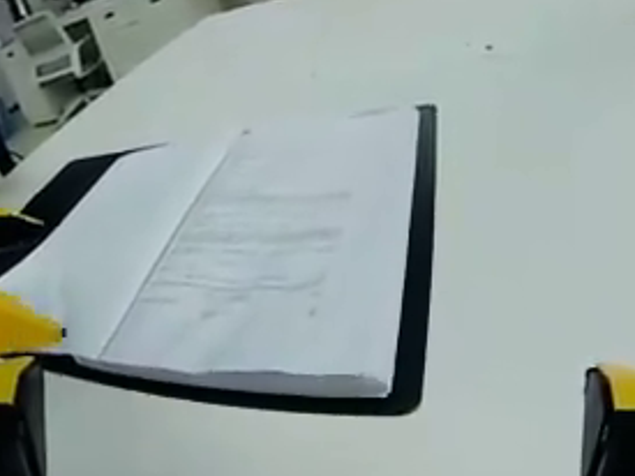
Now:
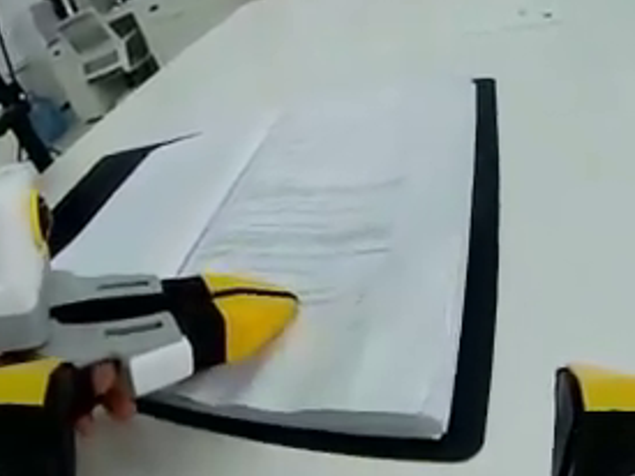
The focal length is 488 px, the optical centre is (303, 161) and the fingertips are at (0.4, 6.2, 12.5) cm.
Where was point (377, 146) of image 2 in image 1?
[329, 162]
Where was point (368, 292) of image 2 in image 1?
[320, 281]
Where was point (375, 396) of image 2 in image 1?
[325, 362]
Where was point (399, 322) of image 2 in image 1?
[346, 305]
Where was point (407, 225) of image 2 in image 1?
[355, 229]
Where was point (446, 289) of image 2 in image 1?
[387, 280]
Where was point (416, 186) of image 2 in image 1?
[363, 197]
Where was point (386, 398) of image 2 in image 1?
[337, 365]
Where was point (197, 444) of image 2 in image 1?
[168, 410]
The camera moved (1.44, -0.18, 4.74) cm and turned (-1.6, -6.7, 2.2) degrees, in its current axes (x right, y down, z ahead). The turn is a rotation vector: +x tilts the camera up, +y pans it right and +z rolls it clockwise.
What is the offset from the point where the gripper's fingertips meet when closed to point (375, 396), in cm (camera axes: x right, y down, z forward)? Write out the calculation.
Match in image 1: (325, 362)
Lens distortion: too large to triangulate
Depth ~ 18.1 cm
Right of the camera ~ 2.9 cm
Down from the camera ~ 9.5 cm
Offset = (right, down, depth) - fingertips = (2.9, 9.5, 18.1) - (0.4, 6.2, 12.5) = (2.5, 3.3, 5.6) cm
Between the fingers? no
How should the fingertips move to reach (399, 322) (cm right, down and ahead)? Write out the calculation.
Match in image 1: (346, 305)
Lens distortion: small
Corrected for the turn = (346, 305) rotated by (1.6, 6.7, -2.2) degrees = (409, 290)
Parallax in y = 290 - 322 = -32 px
Pixels from centre = 290 - 161 = 129 px
Depth = (focal length * move down - pixels from centre * move ahead) / parallax = (488 * (-0.18) - 129 * 4.74) / (-32) = (-87.84 - 611.46) / (-32) = -699.3 / (-32) = 21.9 cm
Right of the camera ~ 4.5 cm
Down from the camera ~ 7.6 cm
Offset = (right, down, depth) - fingertips = (4.5, 7.6, 21.9) - (0.4, 6.2, 12.5) = (4.1, 1.4, 9.4) cm
Between the fingers? no
